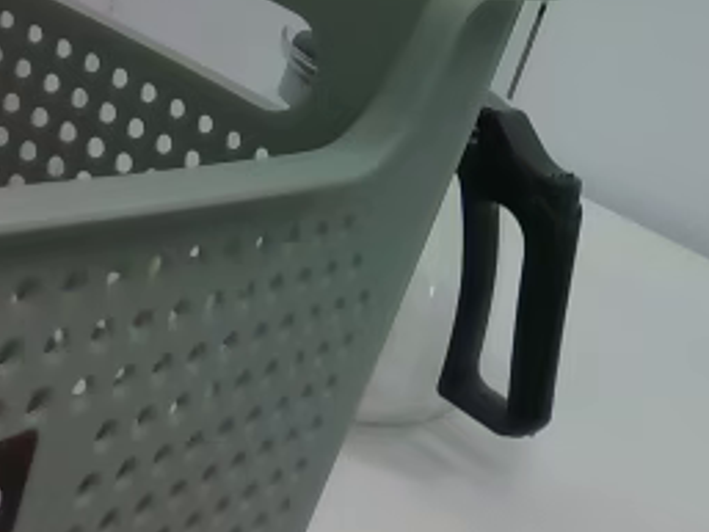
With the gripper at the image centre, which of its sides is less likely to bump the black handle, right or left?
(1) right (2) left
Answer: (2)
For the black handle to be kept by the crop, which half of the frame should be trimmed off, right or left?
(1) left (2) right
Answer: (1)
